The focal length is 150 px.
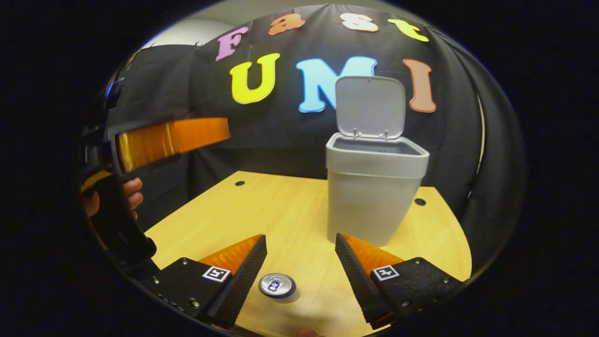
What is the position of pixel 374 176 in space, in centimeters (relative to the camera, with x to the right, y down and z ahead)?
(12.3, 0.7, 23.1)

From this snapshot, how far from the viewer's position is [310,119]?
59.1 centimetres

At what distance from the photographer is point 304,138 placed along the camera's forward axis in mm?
641

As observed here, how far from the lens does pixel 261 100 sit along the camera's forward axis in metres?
0.606

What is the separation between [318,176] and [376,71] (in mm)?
610

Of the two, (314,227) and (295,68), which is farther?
(295,68)

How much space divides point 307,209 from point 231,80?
0.805 metres

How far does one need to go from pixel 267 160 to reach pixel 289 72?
0.501 meters

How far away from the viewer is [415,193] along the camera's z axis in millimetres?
227

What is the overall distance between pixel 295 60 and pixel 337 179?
0.621 meters

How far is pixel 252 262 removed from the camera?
92 mm

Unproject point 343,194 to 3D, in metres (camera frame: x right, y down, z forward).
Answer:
(0.079, 0.046, 0.274)

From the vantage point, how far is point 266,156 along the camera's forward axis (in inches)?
29.32

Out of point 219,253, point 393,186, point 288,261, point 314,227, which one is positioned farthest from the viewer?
point 314,227

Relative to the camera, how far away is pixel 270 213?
0.486 meters

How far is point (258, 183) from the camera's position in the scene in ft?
2.284

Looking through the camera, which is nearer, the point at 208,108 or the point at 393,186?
the point at 393,186
